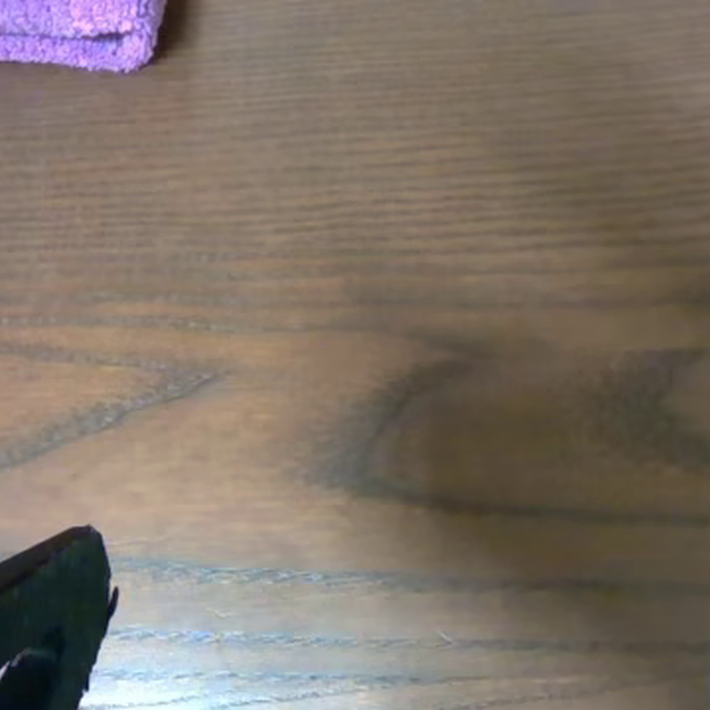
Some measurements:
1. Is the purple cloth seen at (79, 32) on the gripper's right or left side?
Looks like left.
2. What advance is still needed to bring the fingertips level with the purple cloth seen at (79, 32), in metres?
Still 0.183 m.
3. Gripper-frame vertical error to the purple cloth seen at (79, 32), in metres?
The gripper should go 0.081 m up.
